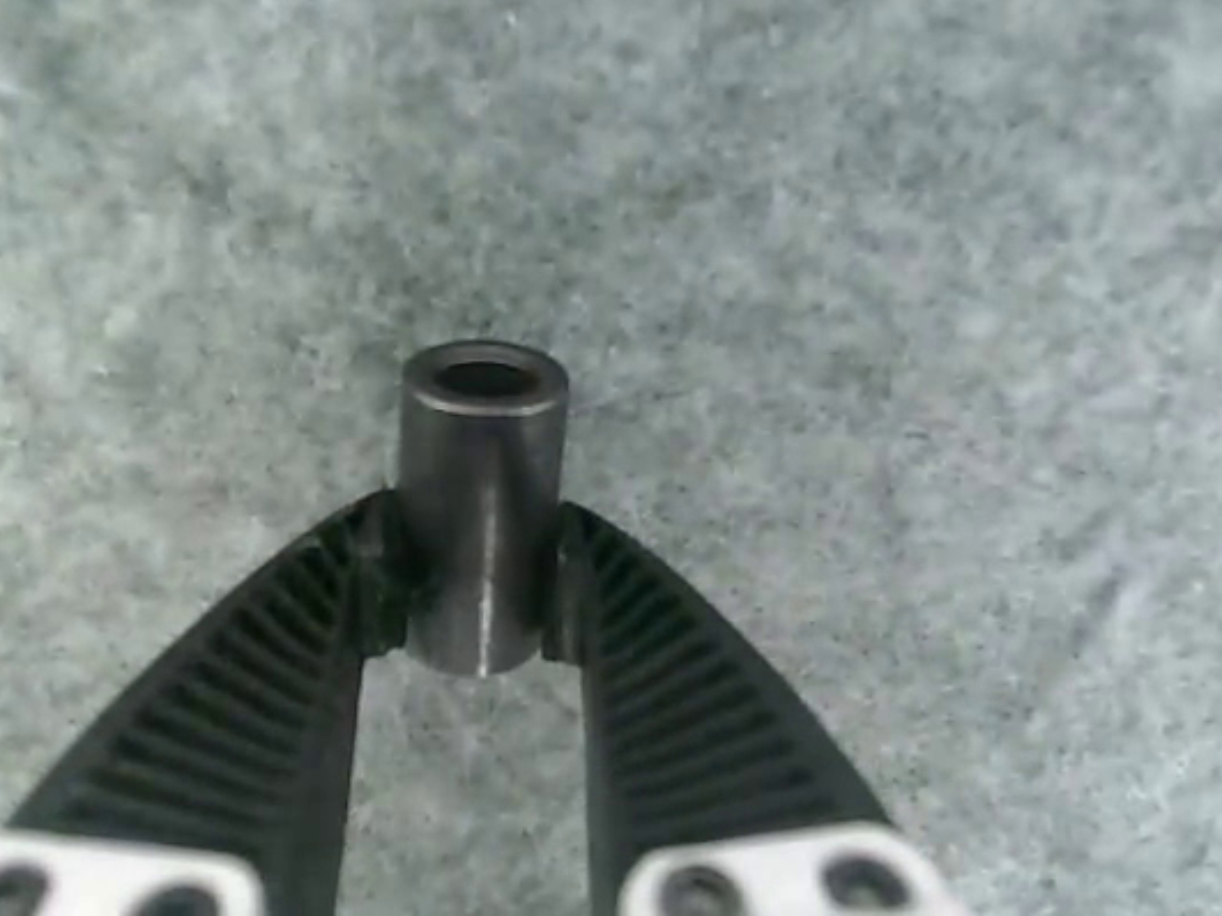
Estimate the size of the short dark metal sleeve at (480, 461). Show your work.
Actual size ≈ 3.9 cm
Edge pixels: (468, 673), (488, 342)
Apparent size = √((488 - 468)² + (673 - 342)²) = 332 px
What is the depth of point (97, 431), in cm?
14.0
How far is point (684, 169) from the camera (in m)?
0.129
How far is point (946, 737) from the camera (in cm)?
14.8
